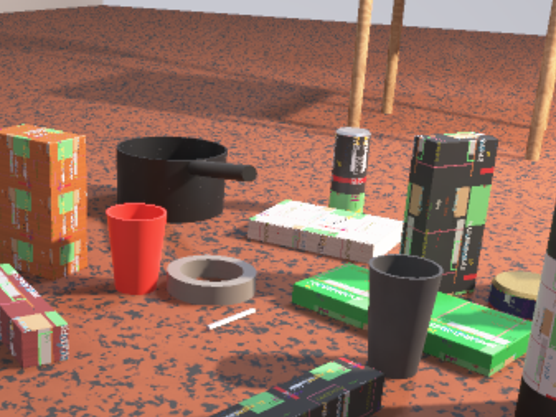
**the depth at the can at (350, 168)?
1) 130.2 cm 2) 84.8 cm 3) 306.8 cm 4) 199.9 cm**
1) 130.2 cm

**From the viewpoint of this shot, is the spot at (393, 269) under 200 cm away?
1) Yes 2) No**
1) Yes

**Tell me: the spot at (81, 213) or the cup at (400, 312), which is nearer the camera?
1) the spot at (81, 213) 2) the cup at (400, 312)**
2) the cup at (400, 312)

